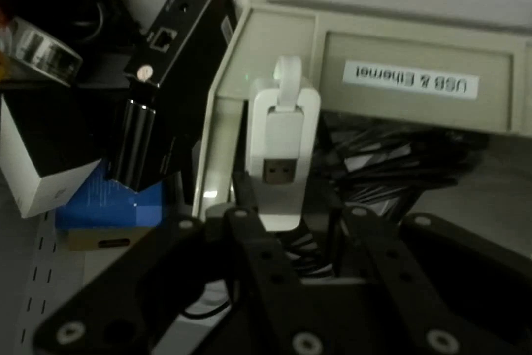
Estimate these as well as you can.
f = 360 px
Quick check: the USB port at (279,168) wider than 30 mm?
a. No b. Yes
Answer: a
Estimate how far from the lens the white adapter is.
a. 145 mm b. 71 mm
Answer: a
